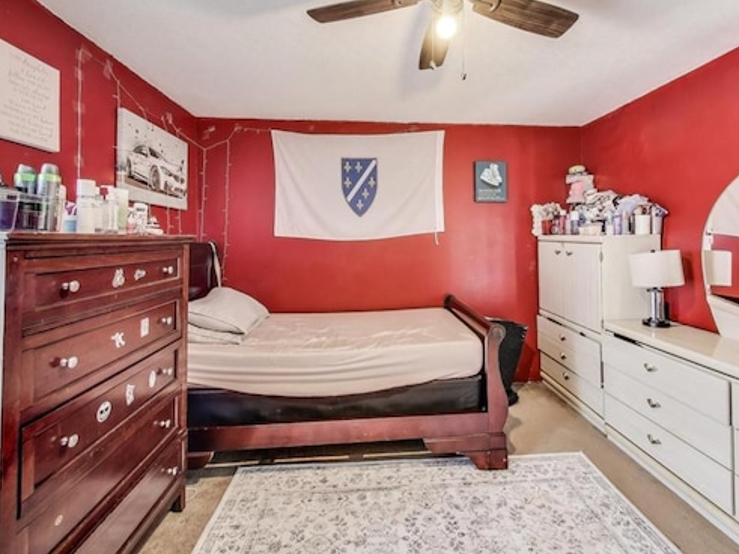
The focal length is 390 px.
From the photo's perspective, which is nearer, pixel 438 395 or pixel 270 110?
pixel 438 395

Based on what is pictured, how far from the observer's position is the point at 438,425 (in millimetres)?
2197

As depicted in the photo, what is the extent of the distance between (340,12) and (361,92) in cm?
127

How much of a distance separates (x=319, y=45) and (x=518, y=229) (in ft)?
7.49

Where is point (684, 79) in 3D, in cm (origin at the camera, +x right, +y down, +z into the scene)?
(201, -126, 235)

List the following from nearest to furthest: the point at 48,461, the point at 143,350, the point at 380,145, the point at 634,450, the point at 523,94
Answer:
1. the point at 48,461
2. the point at 143,350
3. the point at 634,450
4. the point at 523,94
5. the point at 380,145

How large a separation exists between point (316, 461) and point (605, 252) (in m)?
2.26

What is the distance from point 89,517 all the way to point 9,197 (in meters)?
1.02

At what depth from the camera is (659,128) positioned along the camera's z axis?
257cm

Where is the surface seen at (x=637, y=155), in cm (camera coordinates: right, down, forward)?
(202, -91, 279)

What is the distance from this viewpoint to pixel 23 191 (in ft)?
3.99

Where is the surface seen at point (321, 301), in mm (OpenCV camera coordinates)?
(-406, 214, 3484)

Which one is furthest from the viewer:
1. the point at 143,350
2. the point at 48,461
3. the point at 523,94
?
the point at 523,94

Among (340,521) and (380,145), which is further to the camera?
(380,145)

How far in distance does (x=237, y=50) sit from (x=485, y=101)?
1.74 meters

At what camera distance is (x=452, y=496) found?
1.97 meters

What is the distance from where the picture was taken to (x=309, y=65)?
2334 mm

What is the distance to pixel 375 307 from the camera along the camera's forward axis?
3.50m

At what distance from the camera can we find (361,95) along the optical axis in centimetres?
279

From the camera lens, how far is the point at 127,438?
60.0 inches

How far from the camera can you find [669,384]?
1.91m

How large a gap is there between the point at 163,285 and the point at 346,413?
3.78 ft

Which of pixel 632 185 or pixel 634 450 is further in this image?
pixel 632 185
